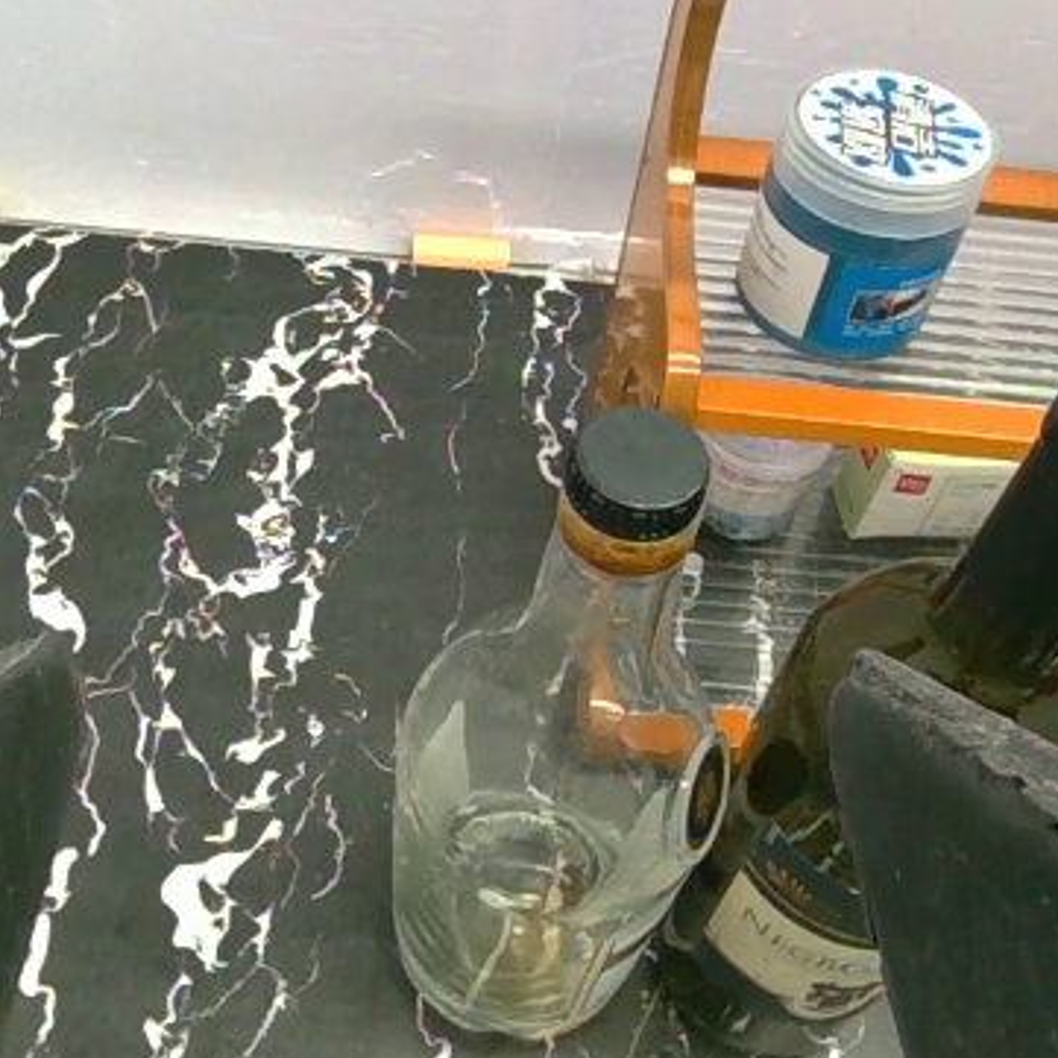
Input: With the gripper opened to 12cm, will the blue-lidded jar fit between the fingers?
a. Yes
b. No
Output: a
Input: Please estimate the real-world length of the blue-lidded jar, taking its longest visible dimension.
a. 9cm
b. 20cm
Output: a
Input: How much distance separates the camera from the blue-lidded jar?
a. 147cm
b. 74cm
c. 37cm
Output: c
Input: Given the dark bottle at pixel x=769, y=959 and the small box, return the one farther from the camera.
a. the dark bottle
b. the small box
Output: b
